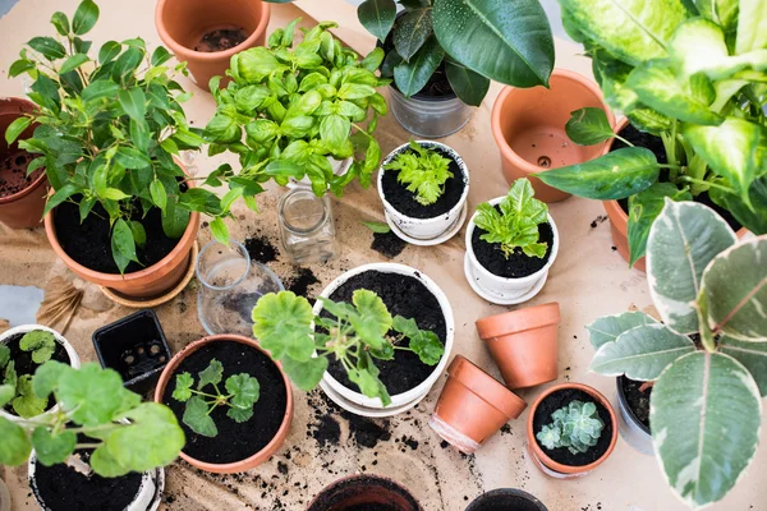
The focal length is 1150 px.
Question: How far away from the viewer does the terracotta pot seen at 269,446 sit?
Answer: ~124 cm.

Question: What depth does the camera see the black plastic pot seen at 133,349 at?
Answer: ~133 cm.

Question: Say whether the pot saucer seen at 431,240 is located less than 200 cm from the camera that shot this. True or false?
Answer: True.

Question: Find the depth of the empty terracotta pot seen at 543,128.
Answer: ~143 cm.

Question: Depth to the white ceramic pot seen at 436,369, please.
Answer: ~124 cm.

